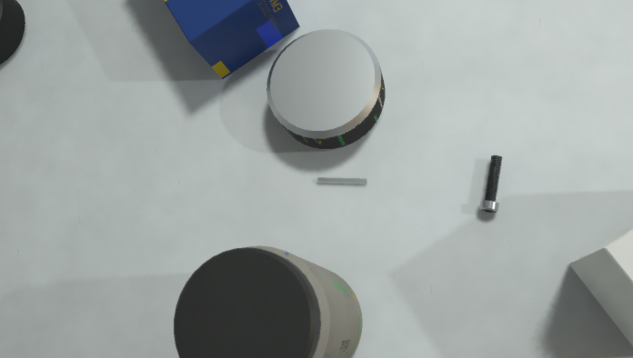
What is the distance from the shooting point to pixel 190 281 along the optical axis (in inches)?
10.80

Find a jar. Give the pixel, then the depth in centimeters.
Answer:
[264, 324], 26.1 centimeters

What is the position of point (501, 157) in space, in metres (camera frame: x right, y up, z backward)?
(0.129, 0.015, -0.385)

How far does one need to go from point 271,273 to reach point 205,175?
19.3cm

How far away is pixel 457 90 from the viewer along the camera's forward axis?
1.350 feet

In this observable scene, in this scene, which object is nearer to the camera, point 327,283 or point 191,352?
point 191,352

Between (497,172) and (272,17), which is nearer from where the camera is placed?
(497,172)

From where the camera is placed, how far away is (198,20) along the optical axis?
40.1 cm

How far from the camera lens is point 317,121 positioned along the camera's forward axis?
392mm

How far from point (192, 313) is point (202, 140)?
205mm

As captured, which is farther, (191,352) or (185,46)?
(185,46)

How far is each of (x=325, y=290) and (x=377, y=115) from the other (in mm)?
169

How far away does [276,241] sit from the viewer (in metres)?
0.414

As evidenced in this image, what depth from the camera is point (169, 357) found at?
410 millimetres

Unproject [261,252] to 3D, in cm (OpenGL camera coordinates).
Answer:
(-2.7, -3.6, -27.0)

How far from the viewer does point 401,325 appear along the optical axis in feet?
1.243

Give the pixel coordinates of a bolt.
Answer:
[492,186]

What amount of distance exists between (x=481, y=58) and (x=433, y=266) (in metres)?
0.159

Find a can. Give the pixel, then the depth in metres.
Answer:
(326, 88), 0.397 metres

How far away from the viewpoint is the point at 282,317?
0.260 meters
